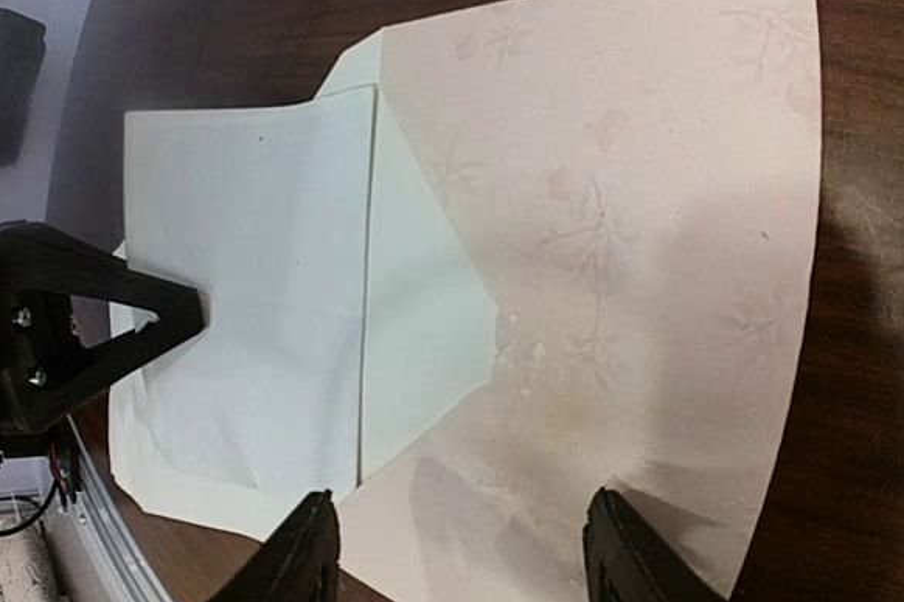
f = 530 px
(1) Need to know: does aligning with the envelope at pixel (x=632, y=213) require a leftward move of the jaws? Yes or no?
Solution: No
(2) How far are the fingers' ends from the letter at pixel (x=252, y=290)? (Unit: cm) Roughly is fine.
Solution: About 10 centimeters straight-line.
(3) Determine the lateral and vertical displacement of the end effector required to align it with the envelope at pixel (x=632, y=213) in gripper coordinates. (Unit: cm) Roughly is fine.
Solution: Move the gripper 3 centimeters right and 5 centimeters up.
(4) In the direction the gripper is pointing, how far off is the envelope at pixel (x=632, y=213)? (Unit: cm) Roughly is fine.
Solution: About 3 centimeters.
